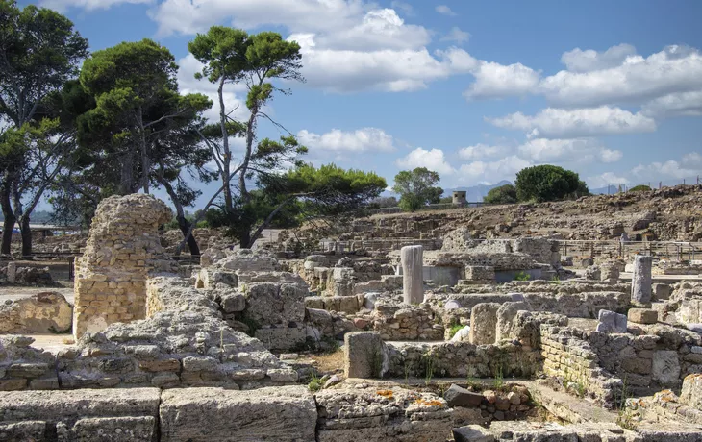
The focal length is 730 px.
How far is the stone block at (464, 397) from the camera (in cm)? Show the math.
Edges: (444, 392), (480, 405)
True span ≈ 38.0 cm
Apparent span = √((480 - 444)² + (405 - 392)²) = 38 px
Distance = focal length · true span / apparent span = 730 · 38.0 / 38 = 730.0 cm
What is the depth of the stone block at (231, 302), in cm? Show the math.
Edges: (220, 302), (245, 302)
True span ≈ 32.2 cm
Apparent span = 245 - 220 = 25 px
Distance = focal length · true span / apparent span = 730 · 32.2 / 25 = 940.2 cm
